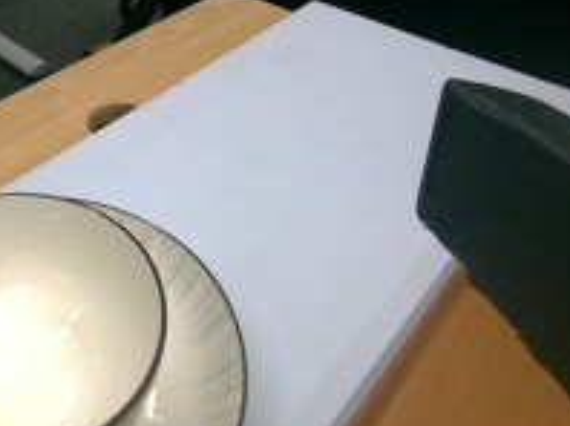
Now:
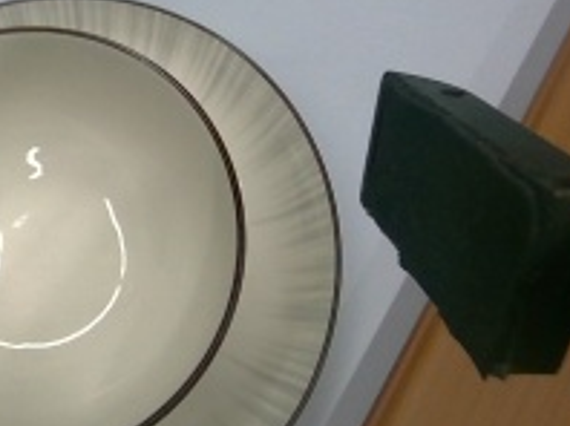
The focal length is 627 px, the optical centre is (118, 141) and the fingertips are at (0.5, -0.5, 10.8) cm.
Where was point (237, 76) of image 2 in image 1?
[189, 271]
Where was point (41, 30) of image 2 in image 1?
[52, 194]
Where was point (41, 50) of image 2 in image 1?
[49, 207]
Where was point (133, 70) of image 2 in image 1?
[107, 230]
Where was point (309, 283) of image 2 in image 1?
out of view
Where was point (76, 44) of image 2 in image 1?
[73, 207]
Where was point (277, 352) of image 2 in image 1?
out of view
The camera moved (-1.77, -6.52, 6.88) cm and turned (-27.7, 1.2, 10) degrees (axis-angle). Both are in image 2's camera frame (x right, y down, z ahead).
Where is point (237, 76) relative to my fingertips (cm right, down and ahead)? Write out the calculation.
Same point in image 1: (189, 271)
Lens distortion: small
With the camera's turn undone = (189, 271) rotated by (27.7, -1.2, -10) degrees = (172, -51)
Shift in y = -51 - 76 = -127 px
Pixels from centre = -51 - 141 = -192 px
Depth = (focal length * move down - pixels from centre * move ahead) / shift = (627 * (-6.52) - (-192) * 6.88) / (-127) = (-4088.04 - (-1320.96)) / (-127) = -2767.08 / (-127) = 21.8 cm
Right of the camera = (x - centre x) * depth / focal length = (237 - 118) * 21.8 / 627 = 4.1 cm
Down from the camera = (y - centre y) * depth / focal length = (76 - 141) * 21.8 / 627 = -2.3 cm
From the fingertips = (right, down, depth) - fingertips = (4.1, -2.3, 21.8) - (0.5, -0.5, 10.8) = (3.6, -1.8, 11.0) cm
Between the fingers? no
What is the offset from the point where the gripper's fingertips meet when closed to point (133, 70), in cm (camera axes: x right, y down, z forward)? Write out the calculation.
Same point in image 1: (107, 230)
Lens distortion: small
With the camera's turn undone = (107, 230) rotated by (27.7, -1.2, -10) degrees = (81, -79)
Shift in y = -79 - 70 = -149 px
Pixels from centre = -79 - 141 = -220 px
Depth = (focal length * move down - pixels from centre * move ahead) / shift = (627 * (-6.52) - (-220) * 6.88) / (-149) = (-4088.04 - (-1513.6)) / (-149) = -2574.44 / (-149) = 17.3 cm
Right of the camera = (x - centre x) * depth / focal length = (133 - 118) * 17.3 / 627 = 0.4 cm
Down from the camera = (y - centre y) * depth / focal length = (70 - 141) * 17.3 / 627 = -2.0 cm
From the fingertips = (right, down, depth) - fingertips = (0.4, -2.0, 17.3) - (0.5, -0.5, 10.8) = (-0.1, -1.5, 6.5) cm
Between the fingers? no
